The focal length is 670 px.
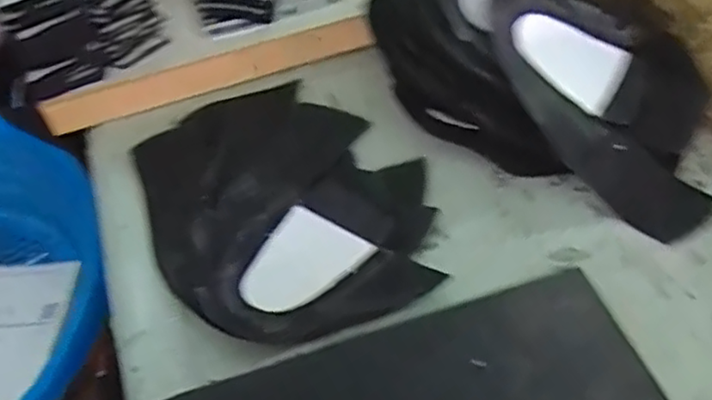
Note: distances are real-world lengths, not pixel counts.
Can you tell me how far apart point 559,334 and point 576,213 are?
13.5 cm

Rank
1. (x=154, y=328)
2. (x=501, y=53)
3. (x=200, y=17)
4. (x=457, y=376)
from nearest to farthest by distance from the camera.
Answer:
(x=457, y=376) → (x=154, y=328) → (x=501, y=53) → (x=200, y=17)

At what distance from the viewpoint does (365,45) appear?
635 millimetres

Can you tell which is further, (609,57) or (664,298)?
(609,57)

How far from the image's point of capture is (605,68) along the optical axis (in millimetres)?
539

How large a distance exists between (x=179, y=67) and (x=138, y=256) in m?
0.18

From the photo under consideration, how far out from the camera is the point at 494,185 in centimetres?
53.9

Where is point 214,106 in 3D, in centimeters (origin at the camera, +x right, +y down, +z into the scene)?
(-12.9, -8.6, 61.0)

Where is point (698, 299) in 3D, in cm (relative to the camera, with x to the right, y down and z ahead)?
(24.0, 7.0, 46.9)

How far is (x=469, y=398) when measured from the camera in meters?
0.40

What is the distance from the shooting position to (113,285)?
49.9 centimetres

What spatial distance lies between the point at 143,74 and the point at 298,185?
179 millimetres

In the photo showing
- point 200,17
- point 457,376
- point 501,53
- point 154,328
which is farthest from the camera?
point 200,17

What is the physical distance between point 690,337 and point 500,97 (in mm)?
220

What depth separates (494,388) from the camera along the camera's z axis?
398mm

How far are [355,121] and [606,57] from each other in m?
0.21

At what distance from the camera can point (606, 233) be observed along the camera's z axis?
50.7cm

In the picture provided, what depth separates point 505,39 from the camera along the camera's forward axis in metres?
0.53

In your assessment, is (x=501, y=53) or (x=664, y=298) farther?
(x=501, y=53)

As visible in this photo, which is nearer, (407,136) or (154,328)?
(154,328)

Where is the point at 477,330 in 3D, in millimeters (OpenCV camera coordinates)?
(76, 81, 417)

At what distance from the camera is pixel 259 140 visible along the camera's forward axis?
55.9 centimetres

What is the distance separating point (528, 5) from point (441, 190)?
0.549ft
